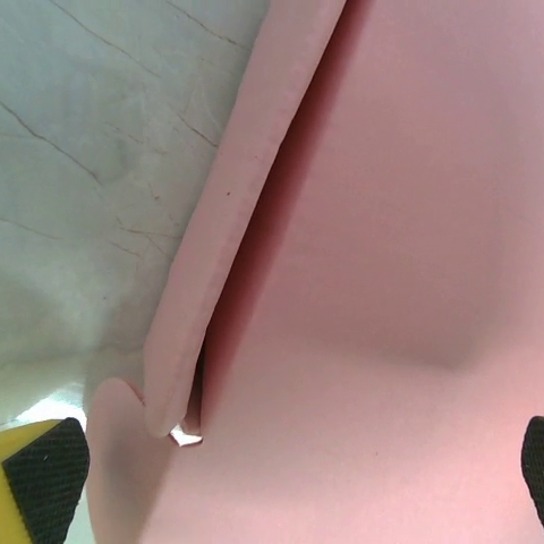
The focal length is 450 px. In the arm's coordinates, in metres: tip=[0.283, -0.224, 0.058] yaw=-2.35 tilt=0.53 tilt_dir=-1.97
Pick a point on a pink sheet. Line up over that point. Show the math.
Pink sheet: pixel (448, 277)
Where the gripper would land: (283, 419)
Gap right in the picture ≈ 0.044 m
Gap up in the picture ≈ 0.028 m
Picture right, in the arm's axes = (cos(yaw), sin(yaw)) = (cos(-2.35), sin(-2.35)) = (-0.703, -0.711)
Picture up, in the arm's axes = (-sin(yaw), cos(yaw)) = (0.711, -0.703)
Move = gap right × picture right + gap up × picture up = 0.044 × (-0.703, -0.711) + 0.028 × (0.711, -0.703) = (-0.011, -0.051) m
Target = tip + move = (0.283, -0.224) + (-0.011, -0.051) = (0.272, -0.275) m
Length of the move = √((-0.011)² + (-0.051)²) = 0.052 m
Lined up already (within 0.02 m)? 0.052 ≥ 0.02, so no
